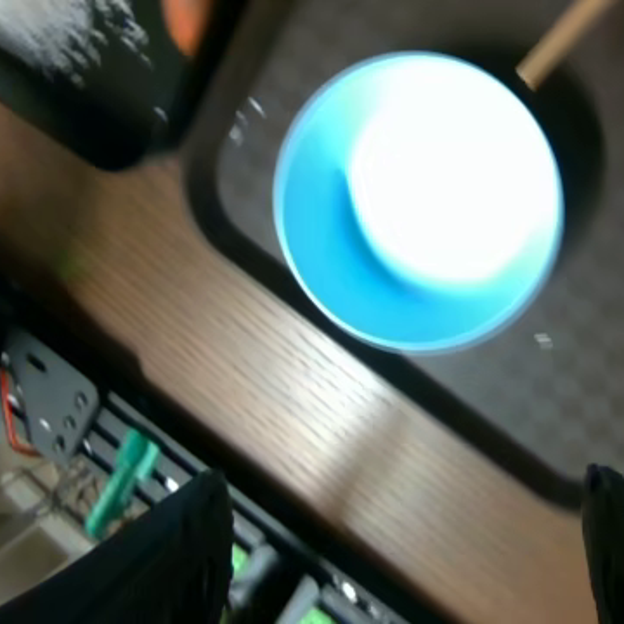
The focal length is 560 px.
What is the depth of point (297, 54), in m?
0.28
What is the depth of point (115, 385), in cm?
34.2
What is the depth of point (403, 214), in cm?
27.6
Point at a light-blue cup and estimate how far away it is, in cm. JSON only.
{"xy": [413, 312], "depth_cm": 26.6}
